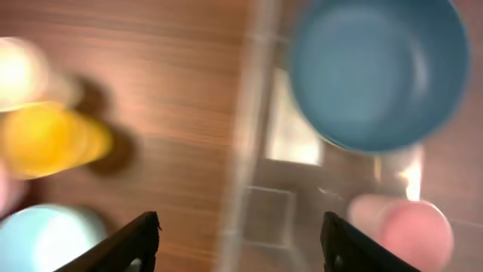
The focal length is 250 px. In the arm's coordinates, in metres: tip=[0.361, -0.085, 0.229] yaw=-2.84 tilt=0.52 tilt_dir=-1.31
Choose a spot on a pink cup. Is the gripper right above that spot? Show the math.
Pink cup: pixel (404, 226)
Spot straight below the gripper: (237, 173)
Gap right in the image ~ 0.147 m
Gap up in the image ~ -0.036 m
Image right, in the arm's axes = (cos(yaw), sin(yaw)) = (cos(-2.84), sin(-2.84)) = (-0.955, -0.297)
Image up, in the arm's axes = (-sin(yaw), cos(yaw)) = (0.297, -0.955)
Move = gap right * image right + gap up * image up = 0.147 * (-0.955, -0.297) + (-0.036) * (0.297, -0.955) = (-0.151, -0.009) m
Target = tip + move = (0.361, -0.085) + (-0.151, -0.009) = (0.210, -0.094) m
Distance to move = sqrt((-0.151)**2 + (-0.009)**2) = 0.151 m
Lined up (within 0.02 m)? 0.151 >= 0.02, so no
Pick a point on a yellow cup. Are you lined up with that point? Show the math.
Yellow cup: pixel (49, 140)
Spot straight below the gripper: (237, 173)
Gap right in the image ~ -0.175 m
Gap up in the image ~ 0.038 m
Image right, in the arm's axes = (cos(yaw), sin(yaw)) = (cos(-2.84), sin(-2.84)) = (-0.955, -0.297)
Image up, in the arm's axes = (-sin(yaw), cos(yaw)) = (0.297, -0.955)
Move = gap right * image right + gap up * image up = -0.175 * (-0.955, -0.297) + 0.038 * (0.297, -0.955) = (0.178, 0.016) m
Target = tip + move = (0.361, -0.085) + (0.178, 0.016) = (0.539, -0.069) m
Distance to move = sqrt(0.178**2 + 0.016**2) = 0.179 m
Lined up (within 0.02 m)? 0.179 >= 0.02, so no
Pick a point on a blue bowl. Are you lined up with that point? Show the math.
Blue bowl: pixel (377, 72)
Spot straight below the gripper: (237, 173)
Gap right in the image ~ 0.193 m
Gap up in the image ~ 0.140 m
Image right, in the arm's axes = (cos(yaw), sin(yaw)) = (cos(-2.84), sin(-2.84)) = (-0.955, -0.297)
Image up, in the arm's axes = (-sin(yaw), cos(yaw)) = (0.297, -0.955)
Move = gap right * image right + gap up * image up = 0.193 * (-0.955, -0.297) + 0.140 * (0.297, -0.955) = (-0.143, -0.191) m
Target = tip + move = (0.361, -0.085) + (-0.143, -0.191) = (0.218, -0.276) m
Distance to move = sqrt((-0.143)**2 + (-0.191)**2) = 0.239 m
Lined up (within 0.02 m)? 0.239 >= 0.02, so no
